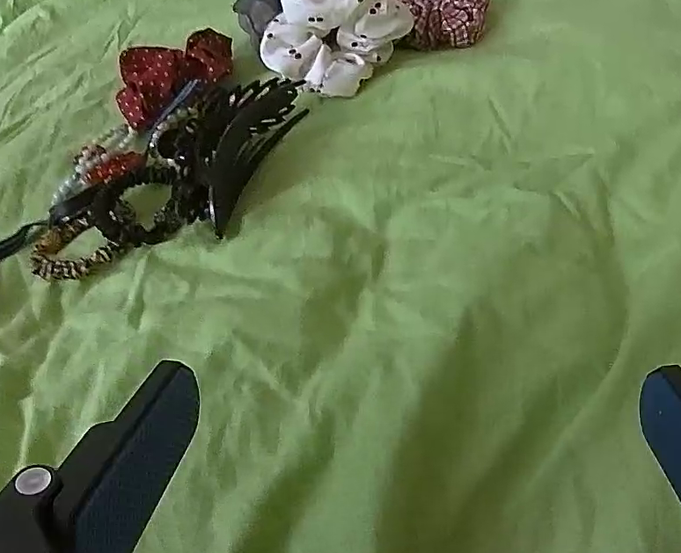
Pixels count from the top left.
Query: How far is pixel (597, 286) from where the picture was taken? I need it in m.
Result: Looks like 0.200 m.
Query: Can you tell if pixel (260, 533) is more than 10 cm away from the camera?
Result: yes
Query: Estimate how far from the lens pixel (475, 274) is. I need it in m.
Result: The depth is 0.215 m.
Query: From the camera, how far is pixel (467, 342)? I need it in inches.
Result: Estimated at 7.5 in.
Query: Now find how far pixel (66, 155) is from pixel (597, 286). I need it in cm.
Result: It's about 33.4 cm.
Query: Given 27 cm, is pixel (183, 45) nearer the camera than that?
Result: no
